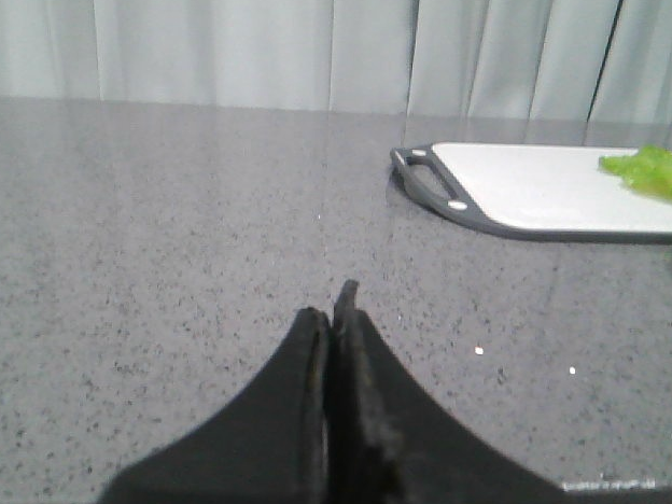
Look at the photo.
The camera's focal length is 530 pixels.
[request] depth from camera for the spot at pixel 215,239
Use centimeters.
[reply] It's 36.0cm away.
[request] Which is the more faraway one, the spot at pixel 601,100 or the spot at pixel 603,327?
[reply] The more distant is the spot at pixel 601,100.
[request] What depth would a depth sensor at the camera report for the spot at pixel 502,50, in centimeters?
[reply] Roughly 74.5cm from the viewpoint.
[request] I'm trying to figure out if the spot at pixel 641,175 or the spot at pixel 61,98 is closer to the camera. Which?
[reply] the spot at pixel 641,175
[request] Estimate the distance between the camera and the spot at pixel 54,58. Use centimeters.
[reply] Estimated at 69.8cm.
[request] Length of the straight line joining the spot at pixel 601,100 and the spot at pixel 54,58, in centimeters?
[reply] 77.9cm
